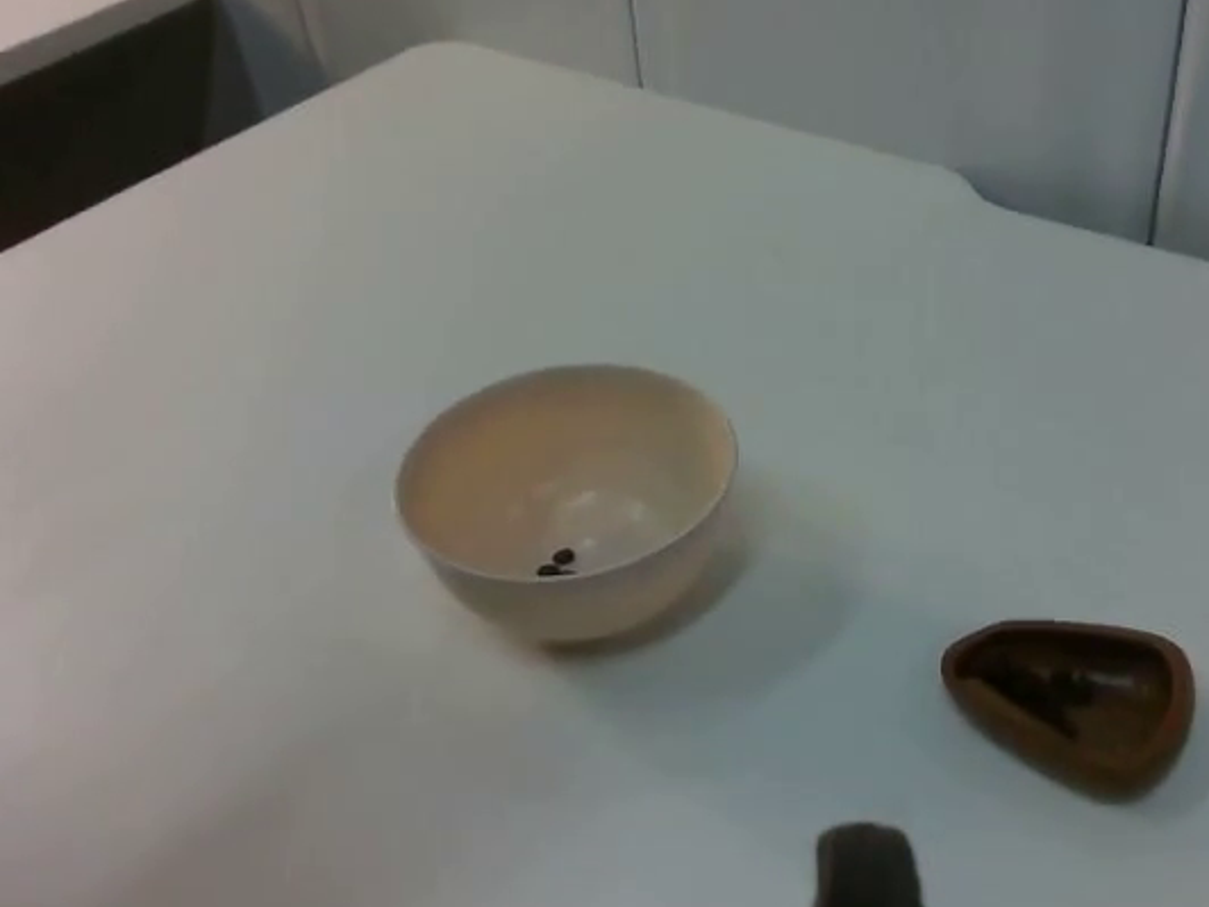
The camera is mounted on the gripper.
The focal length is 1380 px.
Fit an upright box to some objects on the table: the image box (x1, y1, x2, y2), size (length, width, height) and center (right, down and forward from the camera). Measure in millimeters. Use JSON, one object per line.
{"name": "brown wooden bowl", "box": [941, 621, 1195, 800], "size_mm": [92, 70, 27], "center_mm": [176, 98, 518]}

